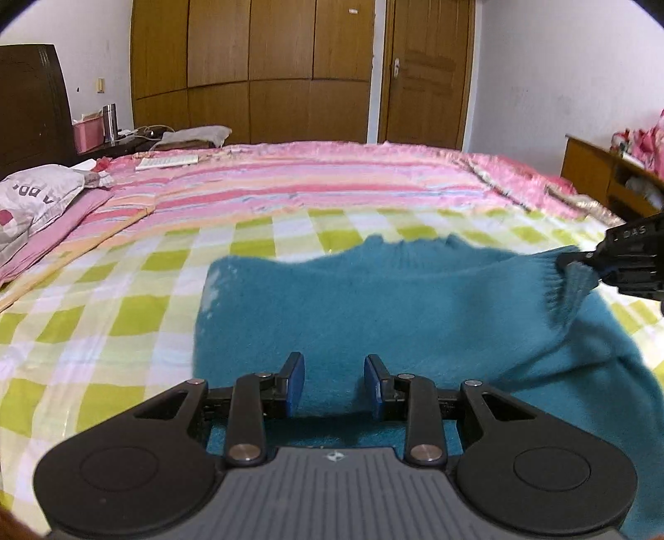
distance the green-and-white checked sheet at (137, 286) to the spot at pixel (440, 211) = 47.8 centimeters
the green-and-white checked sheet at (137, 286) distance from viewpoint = 28.7 centimeters
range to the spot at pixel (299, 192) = 56.1 centimeters
